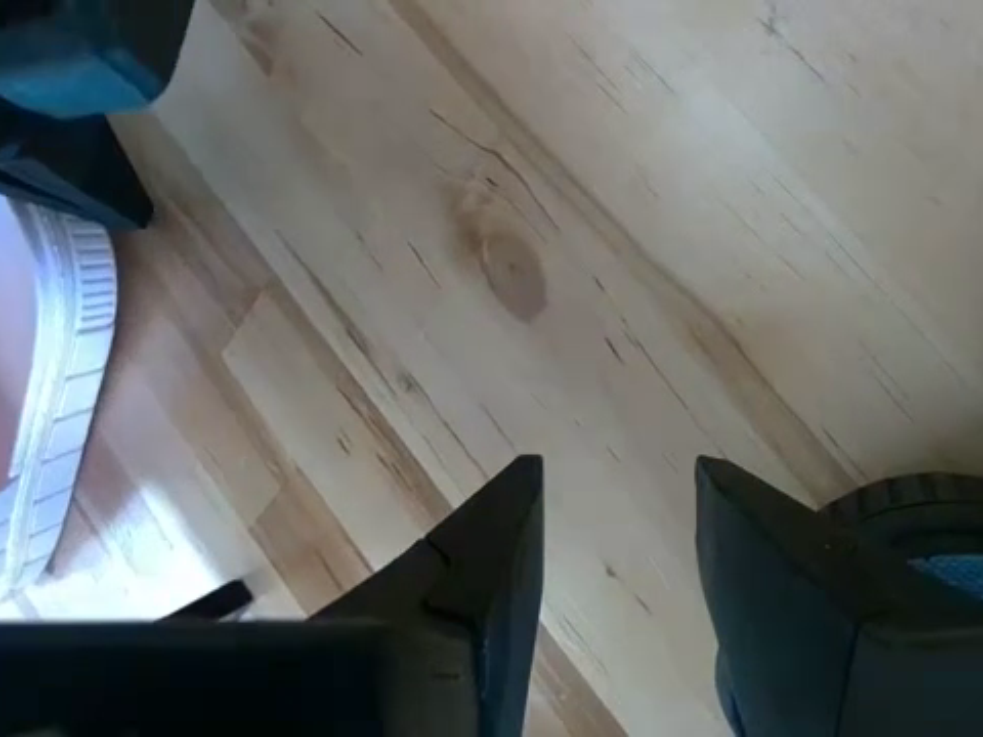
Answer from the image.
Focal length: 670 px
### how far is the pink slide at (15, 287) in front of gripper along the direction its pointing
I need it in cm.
Around 15.0cm.

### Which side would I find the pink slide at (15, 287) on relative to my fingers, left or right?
Left.

